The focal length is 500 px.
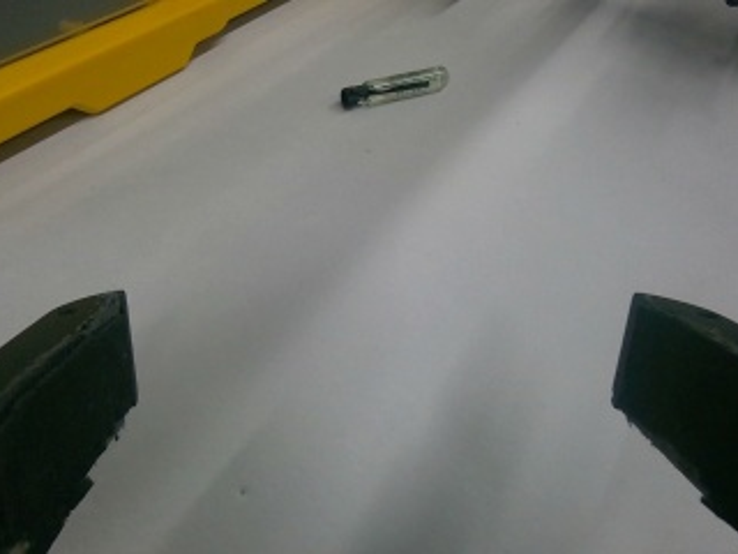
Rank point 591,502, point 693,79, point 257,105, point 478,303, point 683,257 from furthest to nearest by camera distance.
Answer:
point 693,79, point 257,105, point 683,257, point 478,303, point 591,502

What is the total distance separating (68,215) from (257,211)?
0.211 ft

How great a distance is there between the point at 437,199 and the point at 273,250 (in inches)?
2.60

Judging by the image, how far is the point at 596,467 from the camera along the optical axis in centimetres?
13.8

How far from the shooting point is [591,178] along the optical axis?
211mm

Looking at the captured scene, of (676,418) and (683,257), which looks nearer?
(676,418)

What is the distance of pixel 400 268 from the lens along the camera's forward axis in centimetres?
16.9

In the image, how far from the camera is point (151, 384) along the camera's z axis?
0.13 m

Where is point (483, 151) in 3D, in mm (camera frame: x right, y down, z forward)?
(47, -53, 213)

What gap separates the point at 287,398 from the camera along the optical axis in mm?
137

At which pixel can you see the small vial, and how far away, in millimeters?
(395, 86), 220 millimeters

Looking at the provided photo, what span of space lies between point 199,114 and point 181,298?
0.09 meters

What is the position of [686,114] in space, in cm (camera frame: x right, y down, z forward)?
(15.0, -7.8, 24.9)

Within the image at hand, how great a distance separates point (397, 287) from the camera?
0.540 feet

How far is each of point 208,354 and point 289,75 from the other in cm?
14.6

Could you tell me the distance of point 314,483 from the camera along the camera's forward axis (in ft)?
0.41

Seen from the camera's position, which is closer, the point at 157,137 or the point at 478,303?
the point at 478,303

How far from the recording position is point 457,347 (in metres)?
0.15
